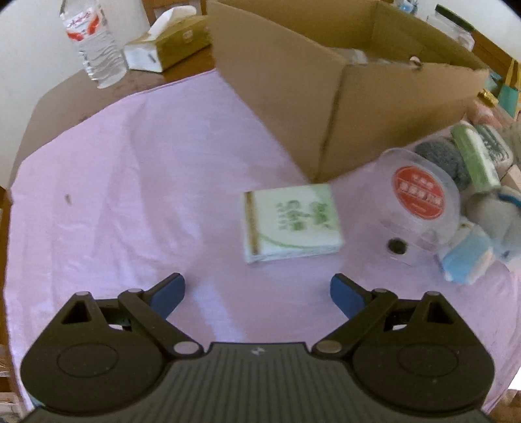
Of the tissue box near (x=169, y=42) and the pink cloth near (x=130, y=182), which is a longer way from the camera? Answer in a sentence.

Of the pair the tissue box near (x=169, y=42) and the pink cloth near (x=130, y=182), the one farther out is the tissue box.

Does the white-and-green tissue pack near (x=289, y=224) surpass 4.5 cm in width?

yep

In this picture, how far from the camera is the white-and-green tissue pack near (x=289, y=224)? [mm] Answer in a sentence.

The distance from the camera to the white-and-green tissue pack near (x=289, y=224) is 153 mm.

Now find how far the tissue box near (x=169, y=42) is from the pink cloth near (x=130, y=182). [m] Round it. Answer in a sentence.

From the pink cloth near (x=130, y=182) to the tissue box near (x=169, y=42) it is 0.24 m.

